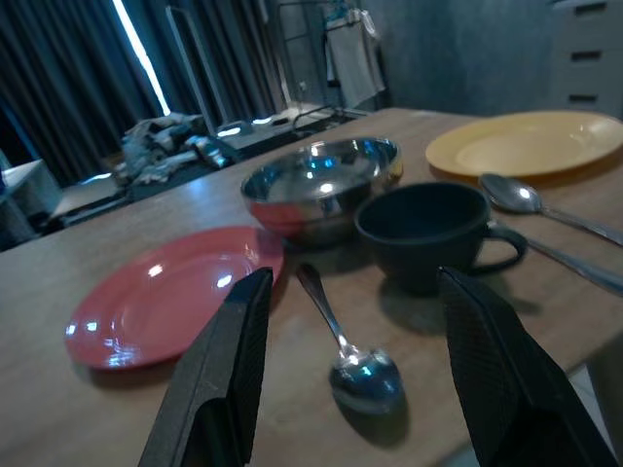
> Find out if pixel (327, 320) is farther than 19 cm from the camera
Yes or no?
yes
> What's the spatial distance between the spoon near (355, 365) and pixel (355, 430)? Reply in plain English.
Pixel (355, 430) lies at a distance from the spoon near (355, 365) of about 3.5 cm.
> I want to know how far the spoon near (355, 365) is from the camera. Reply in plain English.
The distance from the camera to the spoon near (355, 365) is 22.8 cm.
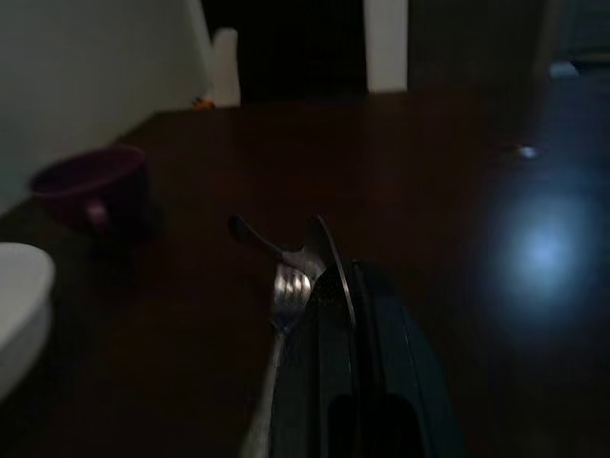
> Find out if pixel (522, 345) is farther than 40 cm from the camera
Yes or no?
no
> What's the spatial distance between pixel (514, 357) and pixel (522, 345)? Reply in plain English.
Pixel (522, 345) lies at a distance from pixel (514, 357) of about 1.0 cm.
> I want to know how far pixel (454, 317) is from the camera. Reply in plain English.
The distance from the camera to pixel (454, 317) is 22.3 cm.
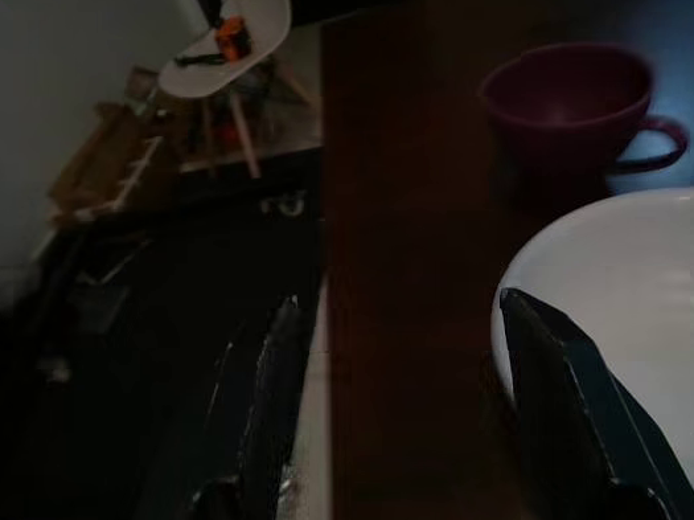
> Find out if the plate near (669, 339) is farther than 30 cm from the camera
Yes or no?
no
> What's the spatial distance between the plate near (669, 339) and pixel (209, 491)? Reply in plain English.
Pixel (209, 491) lies at a distance from the plate near (669, 339) of about 23.0 cm.
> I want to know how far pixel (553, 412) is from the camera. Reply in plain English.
The distance from the camera to pixel (553, 412) is 8.3 cm.
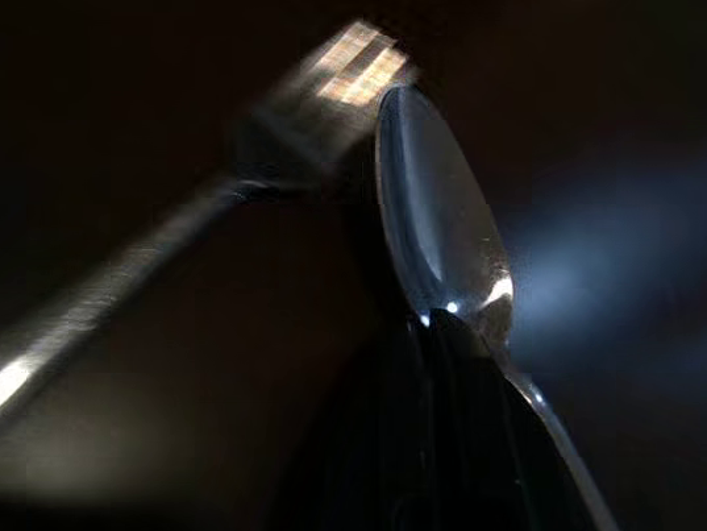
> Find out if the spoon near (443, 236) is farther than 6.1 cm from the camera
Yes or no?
yes
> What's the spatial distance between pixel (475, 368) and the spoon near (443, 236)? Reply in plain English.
The spoon near (443, 236) lies at a distance from pixel (475, 368) of about 4.2 cm.
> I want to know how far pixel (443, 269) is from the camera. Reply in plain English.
The distance from the camera to pixel (443, 269) is 11.9 cm.
